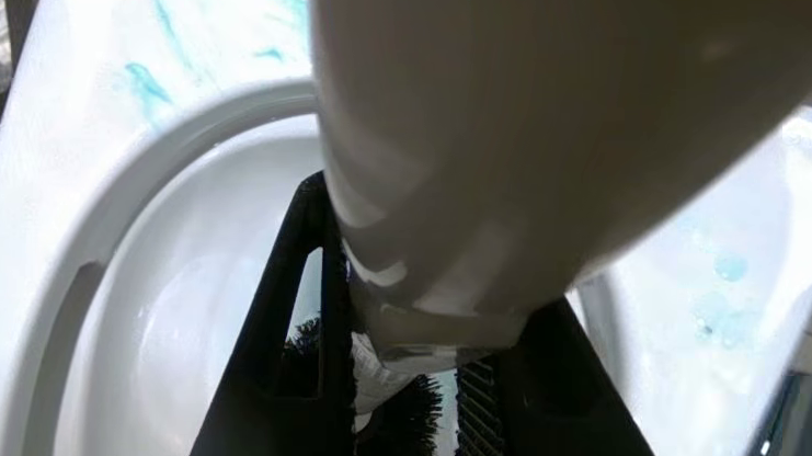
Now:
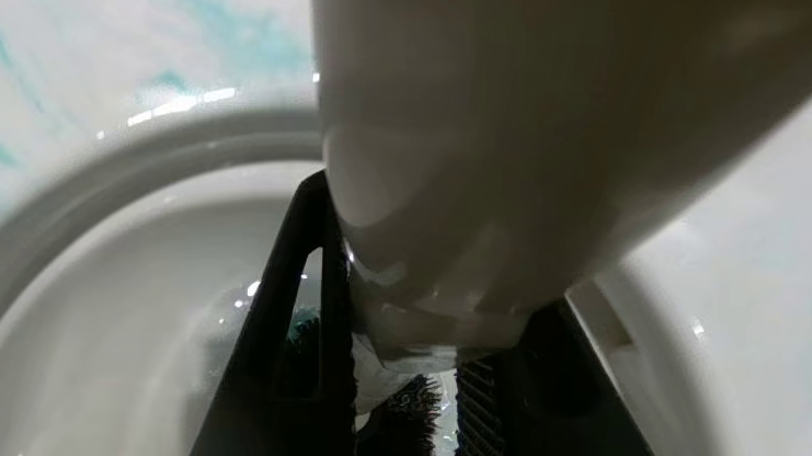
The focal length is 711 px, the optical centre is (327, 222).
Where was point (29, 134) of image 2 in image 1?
[180, 82]
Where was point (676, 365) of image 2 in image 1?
[609, 293]
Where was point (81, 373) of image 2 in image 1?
[199, 247]
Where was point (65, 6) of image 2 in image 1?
out of view
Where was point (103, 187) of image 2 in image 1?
[224, 120]
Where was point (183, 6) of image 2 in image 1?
[288, 2]
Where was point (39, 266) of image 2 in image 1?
[178, 169]
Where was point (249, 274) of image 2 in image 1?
hidden
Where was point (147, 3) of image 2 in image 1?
out of view
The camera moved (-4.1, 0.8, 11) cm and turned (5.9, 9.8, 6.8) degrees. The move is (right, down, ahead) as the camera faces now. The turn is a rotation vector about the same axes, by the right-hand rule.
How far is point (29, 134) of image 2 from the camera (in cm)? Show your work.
Match in image 1: (180, 82)
Lens distortion: small
With the camera's turn undone = (180, 82) rotated by (-5.9, -9.8, -6.8) degrees = (38, 178)
Parallax in y = 178 - 134 = 44 px
Pixels from centre = 178 - 222 = -44 px
Depth = (focal length * move down - pixels from centre * move ahead) / parallax = (711 * 0.8 - (-44) * 11) / 44 = (568.8 - (-484)) / 44 = 1052.8 / 44 = 23.9 cm
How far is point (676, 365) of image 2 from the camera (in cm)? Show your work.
Match in image 1: (609, 293)
Lens distortion: small
With the camera's turn undone = (609, 293) rotated by (-5.9, -9.8, -6.8) degrees = (489, 337)
Parallax in x = 489 - 676 = -187 px
Pixels from centre = 489 - 327 = 162 px
Depth = (focal length * move right - pixels from centre * move ahead) / parallax = (711 * (-4.1) - 162 * 11) / (-187) = (-2915.1 - 1782) / (-187) = -4697.1 / (-187) = 25.1 cm
